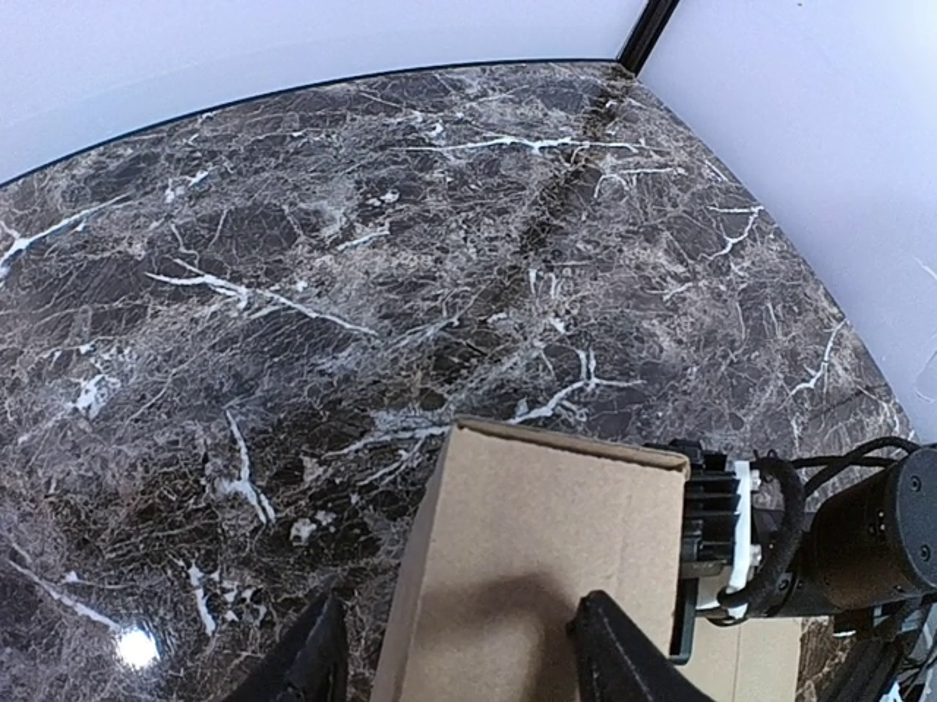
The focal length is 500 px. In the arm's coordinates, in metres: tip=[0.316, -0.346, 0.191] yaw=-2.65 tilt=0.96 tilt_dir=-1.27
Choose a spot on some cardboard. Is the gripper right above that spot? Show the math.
Cardboard: at (535, 518)
Where the gripper would land: (460, 618)
Gap right in the picture ~ 0.018 m
Gap up in the picture ~ 0.023 m
Picture right, in the arm's axes = (cos(yaw), sin(yaw)) = (cos(-2.65), sin(-2.65)) = (-0.882, -0.472)
Picture up, in the arm's axes = (-sin(yaw), cos(yaw)) = (0.472, -0.882)
Move = gap right * picture right + gap up * picture up = 0.018 * (-0.882, -0.472) + 0.023 * (0.472, -0.882) = (-0.005, -0.029) m
Target = tip + move = (0.316, -0.346) + (-0.005, -0.029) = (0.311, -0.375) m
Distance to move = sqrt((-0.005)**2 + (-0.029)**2) = 0.029 m
Lined up (within 0.02 m)? 0.029 >= 0.02, so no
